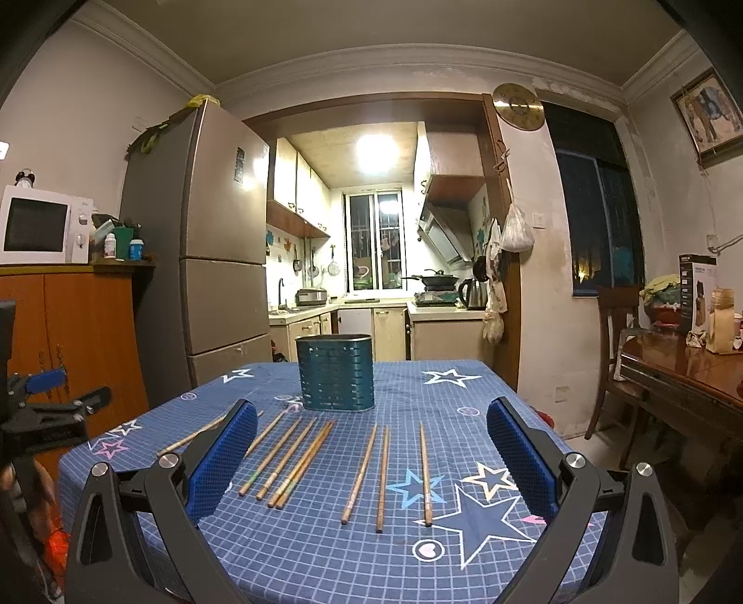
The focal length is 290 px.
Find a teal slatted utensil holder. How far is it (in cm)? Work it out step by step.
Position in the image: (335, 372)
Edges: (299, 375), (373, 371)
Apparent span = sqrt((373 - 299)^2 + (375 - 371)^2) = 74 px
Real span ≈ 14.2 cm
Distance from the camera = focal length * real span / apparent span = 290 * 14.2 / 74 = 55.6 cm
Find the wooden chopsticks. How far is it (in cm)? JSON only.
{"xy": [303, 462], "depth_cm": 34.0}
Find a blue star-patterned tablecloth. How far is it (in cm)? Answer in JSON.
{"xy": [325, 558], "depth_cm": 18.0}
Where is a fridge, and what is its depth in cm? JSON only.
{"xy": [218, 241], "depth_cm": 100.4}
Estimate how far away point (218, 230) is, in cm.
99.0
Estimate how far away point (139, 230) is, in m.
0.904
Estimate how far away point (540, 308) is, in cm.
134.4
